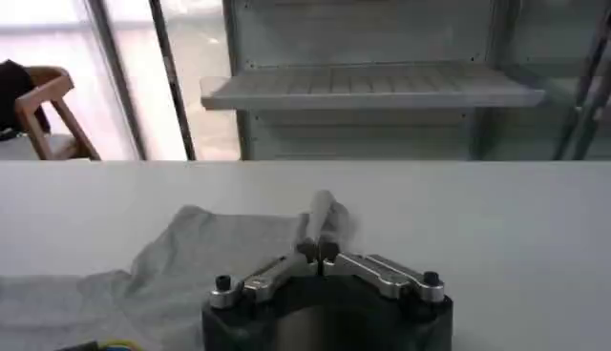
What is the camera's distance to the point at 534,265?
20.4 centimetres

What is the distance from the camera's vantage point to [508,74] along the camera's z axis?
933 mm

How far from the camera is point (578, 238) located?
224mm

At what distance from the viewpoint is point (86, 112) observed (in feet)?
5.52

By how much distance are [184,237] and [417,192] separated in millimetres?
204

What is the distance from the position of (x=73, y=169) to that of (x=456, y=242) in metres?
0.41

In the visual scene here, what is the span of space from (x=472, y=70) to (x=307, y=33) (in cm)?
56.0

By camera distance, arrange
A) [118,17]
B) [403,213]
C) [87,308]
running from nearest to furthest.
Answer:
[87,308] → [403,213] → [118,17]

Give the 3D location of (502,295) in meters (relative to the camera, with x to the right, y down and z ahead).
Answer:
(0.115, 0.067, 0.186)

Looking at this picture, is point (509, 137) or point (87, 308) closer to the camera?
point (87, 308)

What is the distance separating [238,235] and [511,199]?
0.764ft

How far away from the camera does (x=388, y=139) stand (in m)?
1.24

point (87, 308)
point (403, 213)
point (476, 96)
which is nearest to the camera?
point (87, 308)

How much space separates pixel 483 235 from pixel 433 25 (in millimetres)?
1041

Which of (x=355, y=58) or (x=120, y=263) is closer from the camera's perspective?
(x=120, y=263)

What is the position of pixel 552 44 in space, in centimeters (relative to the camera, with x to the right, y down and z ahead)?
(78.3, -44.2, 100.7)

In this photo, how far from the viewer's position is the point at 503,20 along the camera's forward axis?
3.311ft

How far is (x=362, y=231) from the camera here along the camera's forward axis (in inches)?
9.58

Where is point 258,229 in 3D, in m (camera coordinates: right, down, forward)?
(-0.040, 0.038, 0.250)

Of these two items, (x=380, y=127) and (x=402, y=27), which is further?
(x=380, y=127)

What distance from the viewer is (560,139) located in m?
0.75

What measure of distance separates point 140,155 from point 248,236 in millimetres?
1737

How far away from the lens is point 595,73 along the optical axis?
2.166 feet
